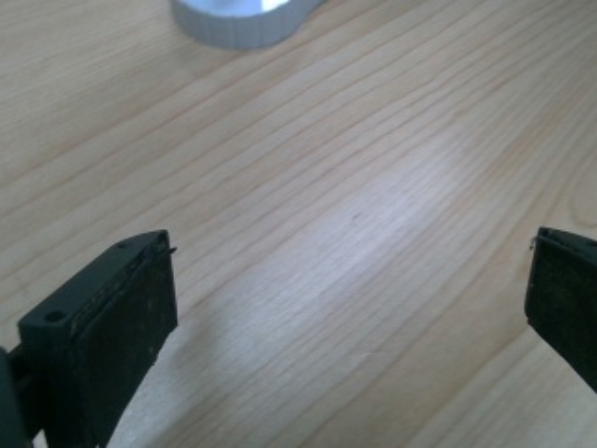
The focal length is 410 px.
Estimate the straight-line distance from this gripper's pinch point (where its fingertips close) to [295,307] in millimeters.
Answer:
23

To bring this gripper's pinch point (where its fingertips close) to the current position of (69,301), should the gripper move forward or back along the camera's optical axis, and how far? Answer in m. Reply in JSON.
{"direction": "back", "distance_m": 0.049}

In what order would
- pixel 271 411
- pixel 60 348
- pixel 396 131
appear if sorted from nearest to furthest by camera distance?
pixel 60 348 < pixel 271 411 < pixel 396 131

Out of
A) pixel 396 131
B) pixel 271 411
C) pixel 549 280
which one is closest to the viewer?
pixel 549 280

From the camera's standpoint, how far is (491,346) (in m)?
0.12

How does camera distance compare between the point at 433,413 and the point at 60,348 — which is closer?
the point at 60,348

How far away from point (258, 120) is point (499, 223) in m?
0.09

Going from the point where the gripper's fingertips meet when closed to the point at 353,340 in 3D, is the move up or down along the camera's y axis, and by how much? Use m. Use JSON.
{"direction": "down", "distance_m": 0.027}

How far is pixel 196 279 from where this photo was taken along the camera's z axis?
12.4 centimetres

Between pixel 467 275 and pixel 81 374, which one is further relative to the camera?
pixel 467 275

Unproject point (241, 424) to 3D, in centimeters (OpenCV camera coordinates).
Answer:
(-1.5, 5.3, 10.8)

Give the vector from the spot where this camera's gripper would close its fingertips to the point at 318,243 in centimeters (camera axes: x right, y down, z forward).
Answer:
(-0.6, -0.1, 1.7)

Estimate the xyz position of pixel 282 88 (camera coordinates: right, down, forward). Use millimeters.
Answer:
(-6, -52, 157)

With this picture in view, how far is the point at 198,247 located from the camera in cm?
12.9

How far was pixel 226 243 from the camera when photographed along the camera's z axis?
0.425 ft

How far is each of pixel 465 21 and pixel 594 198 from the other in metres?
0.09

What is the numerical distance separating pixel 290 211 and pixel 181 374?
0.06 meters

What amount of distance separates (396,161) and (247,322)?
0.08 metres

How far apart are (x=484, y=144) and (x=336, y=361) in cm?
9.6

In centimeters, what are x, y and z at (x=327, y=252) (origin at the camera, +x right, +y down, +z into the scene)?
(0.9, 0.9, 12.9)

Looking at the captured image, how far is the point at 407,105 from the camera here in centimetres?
15.5

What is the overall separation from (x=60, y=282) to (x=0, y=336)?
0.80 inches

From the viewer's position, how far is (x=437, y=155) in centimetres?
14.6

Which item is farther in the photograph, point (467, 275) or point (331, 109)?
point (331, 109)

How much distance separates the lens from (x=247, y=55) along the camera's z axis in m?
0.16

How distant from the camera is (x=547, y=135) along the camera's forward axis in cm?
15.2

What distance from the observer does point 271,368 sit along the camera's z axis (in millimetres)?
114
